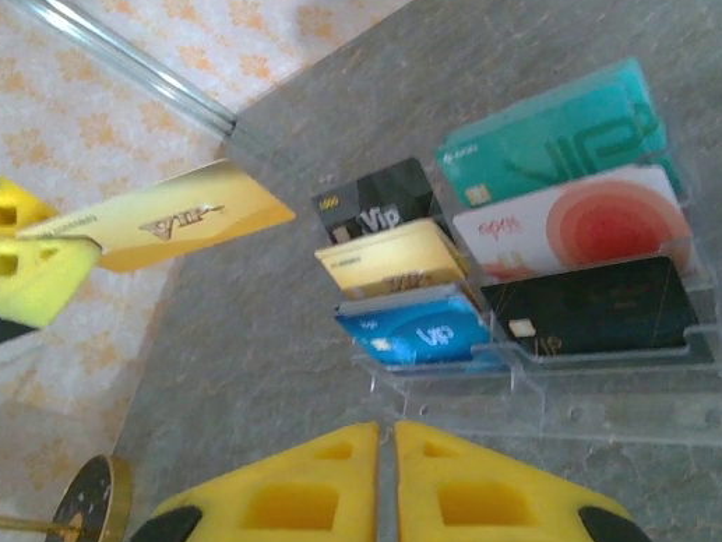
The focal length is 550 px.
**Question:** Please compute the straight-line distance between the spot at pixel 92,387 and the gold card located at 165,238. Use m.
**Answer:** Estimated: 0.627 m.

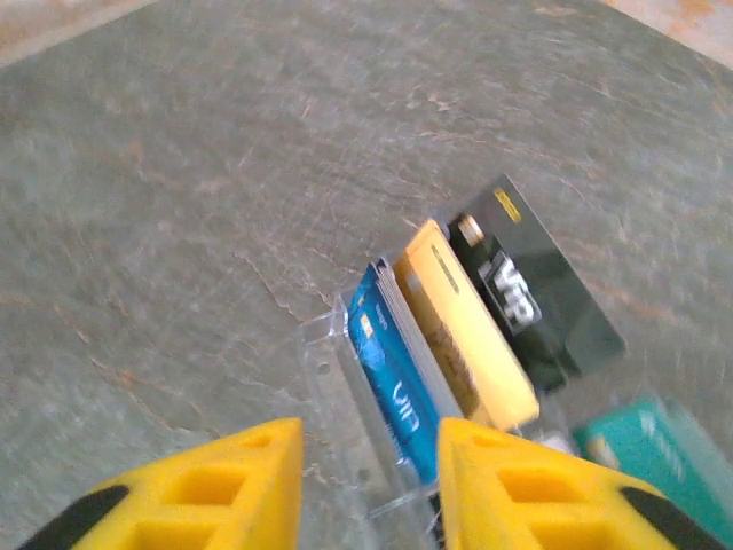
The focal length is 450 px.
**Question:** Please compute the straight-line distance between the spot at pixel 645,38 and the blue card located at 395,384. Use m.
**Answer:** Estimated: 0.403 m.

